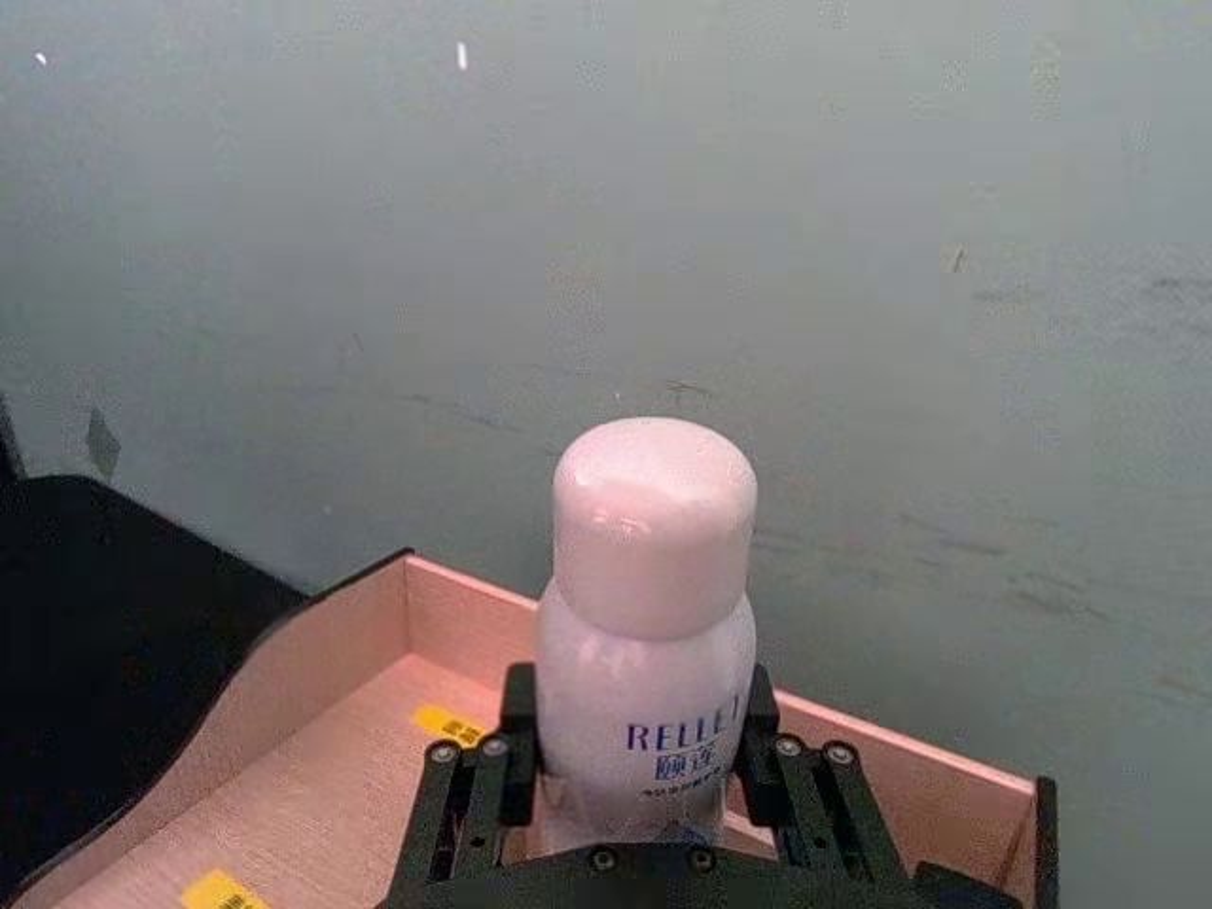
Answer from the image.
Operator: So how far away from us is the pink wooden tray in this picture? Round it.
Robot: 29 cm.
